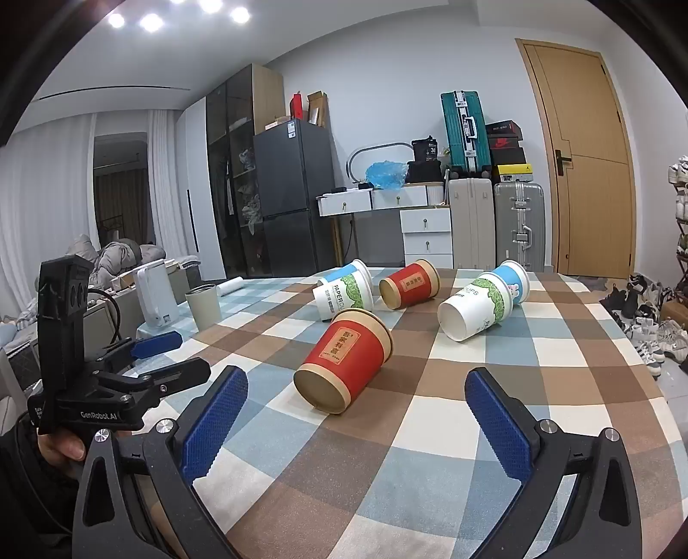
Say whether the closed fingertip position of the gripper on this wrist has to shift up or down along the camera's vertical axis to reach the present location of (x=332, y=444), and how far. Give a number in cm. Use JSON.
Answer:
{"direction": "down", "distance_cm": 8.1}

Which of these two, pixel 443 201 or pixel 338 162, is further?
pixel 338 162

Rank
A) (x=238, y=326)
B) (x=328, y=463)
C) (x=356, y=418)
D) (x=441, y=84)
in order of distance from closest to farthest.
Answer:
(x=328, y=463) < (x=356, y=418) < (x=238, y=326) < (x=441, y=84)

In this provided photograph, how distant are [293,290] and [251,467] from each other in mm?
487

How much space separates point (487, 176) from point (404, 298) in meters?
1.53

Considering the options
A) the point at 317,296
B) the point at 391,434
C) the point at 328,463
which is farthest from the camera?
the point at 317,296

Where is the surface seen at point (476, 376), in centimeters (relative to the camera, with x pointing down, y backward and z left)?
(3.3, -9.7, -4.9)

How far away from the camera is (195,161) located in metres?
2.33

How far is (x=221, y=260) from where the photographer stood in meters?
2.68

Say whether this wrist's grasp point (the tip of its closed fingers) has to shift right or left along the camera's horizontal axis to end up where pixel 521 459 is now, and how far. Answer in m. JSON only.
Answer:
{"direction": "right", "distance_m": 0.048}

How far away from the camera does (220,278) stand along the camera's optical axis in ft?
9.16

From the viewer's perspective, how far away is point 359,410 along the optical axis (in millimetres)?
224

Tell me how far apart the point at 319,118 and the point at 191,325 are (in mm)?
2242

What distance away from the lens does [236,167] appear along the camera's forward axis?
2.21m

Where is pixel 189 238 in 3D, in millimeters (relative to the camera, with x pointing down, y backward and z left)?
(-739, -2750, 2066)

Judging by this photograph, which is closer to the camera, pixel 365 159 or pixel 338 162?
pixel 365 159

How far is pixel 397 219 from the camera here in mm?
2179

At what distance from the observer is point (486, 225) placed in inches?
59.78

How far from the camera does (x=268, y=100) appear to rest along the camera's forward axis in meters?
1.99

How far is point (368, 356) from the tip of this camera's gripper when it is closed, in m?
0.11

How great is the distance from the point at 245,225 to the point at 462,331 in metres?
2.59

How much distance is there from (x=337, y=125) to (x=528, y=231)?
189.3 centimetres

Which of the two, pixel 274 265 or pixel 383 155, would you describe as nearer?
pixel 383 155

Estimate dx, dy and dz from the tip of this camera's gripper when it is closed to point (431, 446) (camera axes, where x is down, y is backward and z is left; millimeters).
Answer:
(77, -43, -56)

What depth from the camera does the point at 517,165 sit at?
1.37 m

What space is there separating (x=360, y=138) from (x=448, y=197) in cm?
107.5

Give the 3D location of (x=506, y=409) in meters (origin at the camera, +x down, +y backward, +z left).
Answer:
(0.038, -0.074, -0.051)
